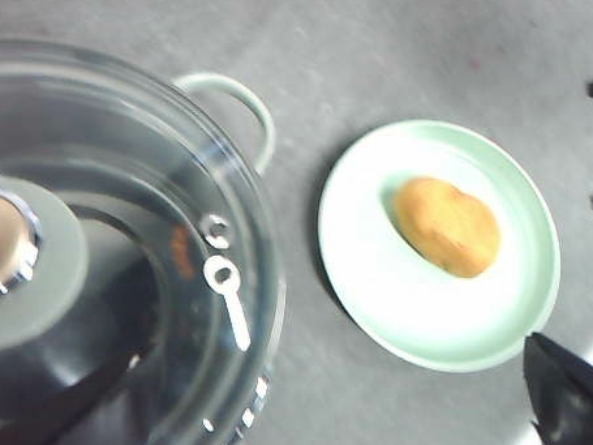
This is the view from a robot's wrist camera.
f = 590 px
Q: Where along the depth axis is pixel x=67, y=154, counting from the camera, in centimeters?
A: 36.9 cm
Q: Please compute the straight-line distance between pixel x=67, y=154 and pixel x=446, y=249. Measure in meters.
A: 0.266 m
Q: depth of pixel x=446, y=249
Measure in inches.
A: 17.3 in
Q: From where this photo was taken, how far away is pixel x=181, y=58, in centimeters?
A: 48.9 cm
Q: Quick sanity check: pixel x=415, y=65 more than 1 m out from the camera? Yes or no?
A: no
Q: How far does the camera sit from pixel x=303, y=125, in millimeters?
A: 493 mm
